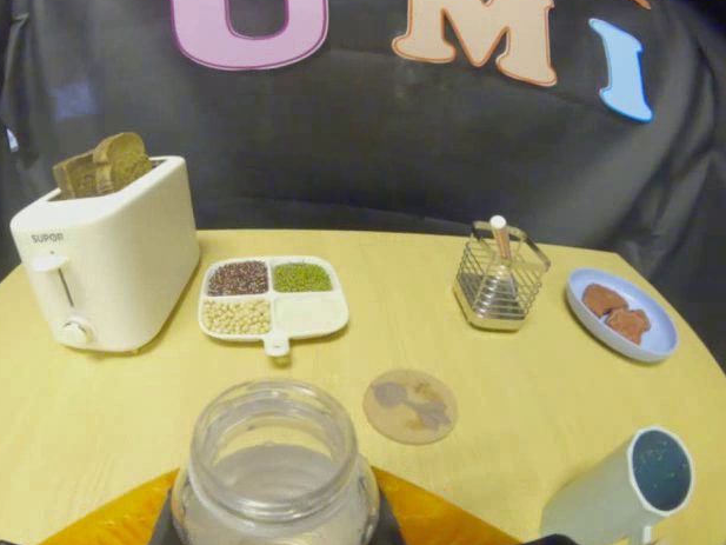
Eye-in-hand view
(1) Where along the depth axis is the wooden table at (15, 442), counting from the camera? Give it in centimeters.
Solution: 18.4
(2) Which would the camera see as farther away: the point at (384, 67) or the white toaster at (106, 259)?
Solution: point at (384, 67)
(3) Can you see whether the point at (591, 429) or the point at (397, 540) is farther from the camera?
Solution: point at (591, 429)
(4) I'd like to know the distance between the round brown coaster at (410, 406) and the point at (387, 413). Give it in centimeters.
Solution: 2.2
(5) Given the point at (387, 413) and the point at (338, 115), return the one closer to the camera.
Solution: point at (387, 413)
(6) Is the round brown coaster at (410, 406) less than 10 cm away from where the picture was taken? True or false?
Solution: False.
